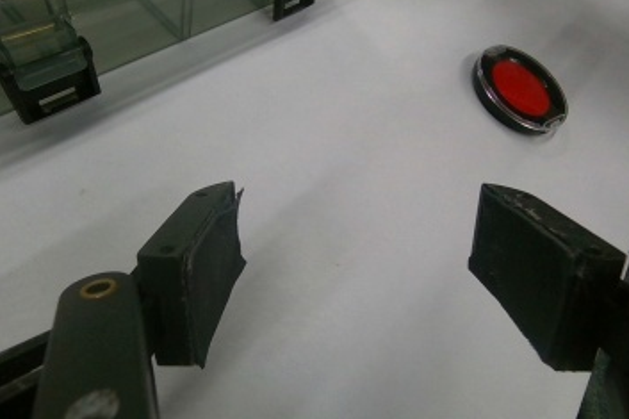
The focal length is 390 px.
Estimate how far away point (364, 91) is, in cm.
19.4
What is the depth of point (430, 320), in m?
0.150
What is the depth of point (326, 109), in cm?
18.1
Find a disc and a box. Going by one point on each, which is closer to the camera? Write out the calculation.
Disc: at (521, 90), depth: about 22.6 cm
Box: at (73, 34), depth: about 11.6 cm
Comparison: 11.6 < 22.6
Answer: box
